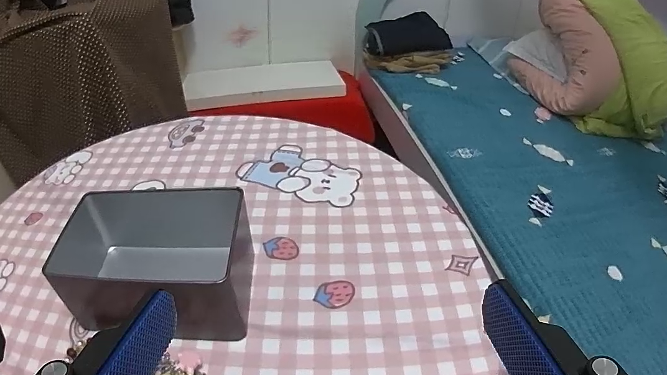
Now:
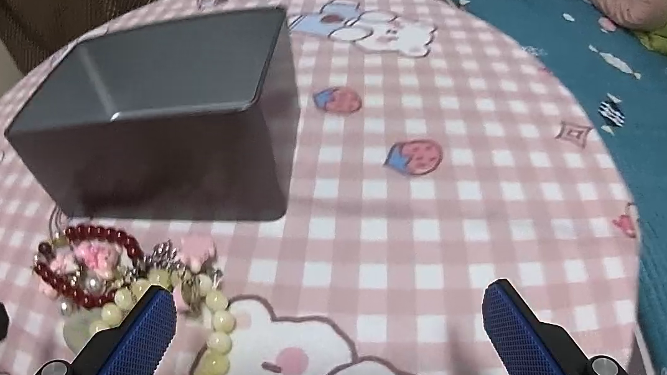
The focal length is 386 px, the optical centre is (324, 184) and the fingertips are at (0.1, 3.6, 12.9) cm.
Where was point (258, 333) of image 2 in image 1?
out of view
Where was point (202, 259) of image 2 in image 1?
[194, 367]
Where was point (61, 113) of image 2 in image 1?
[77, 255]
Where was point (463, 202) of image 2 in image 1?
[367, 326]
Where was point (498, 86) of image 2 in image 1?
[405, 229]
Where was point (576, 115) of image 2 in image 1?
[467, 247]
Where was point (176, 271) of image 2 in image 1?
out of view
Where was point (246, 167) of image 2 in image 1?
[218, 304]
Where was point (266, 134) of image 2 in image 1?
[230, 279]
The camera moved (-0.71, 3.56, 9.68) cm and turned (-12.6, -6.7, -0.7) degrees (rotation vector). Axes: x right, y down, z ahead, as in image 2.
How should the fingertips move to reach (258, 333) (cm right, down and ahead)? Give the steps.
Same point in image 1: out of view, so can't triangulate
Estimated depth ≈ 15.0 cm
Right of the camera ≈ -2.7 cm
Down from the camera ≈ 6.2 cm
Offset = (right, down, depth) - fingertips = (-2.7, 6.2, 15.0) - (0.1, 3.6, 12.9) = (-2.8, 2.6, 2.1) cm
Between the fingers? no
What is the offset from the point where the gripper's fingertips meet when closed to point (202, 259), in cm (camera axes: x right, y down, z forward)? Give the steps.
Same point in image 1: (194, 367)
Lens distortion: too large to triangulate
Estimated depth ≈ 16.8 cm
Right of the camera ≈ -5.6 cm
Down from the camera ≈ 3.4 cm
Offset = (right, down, depth) - fingertips = (-5.6, 3.4, 16.8) - (0.1, 3.6, 12.9) = (-5.7, -0.2, 3.9) cm
Between the fingers? no
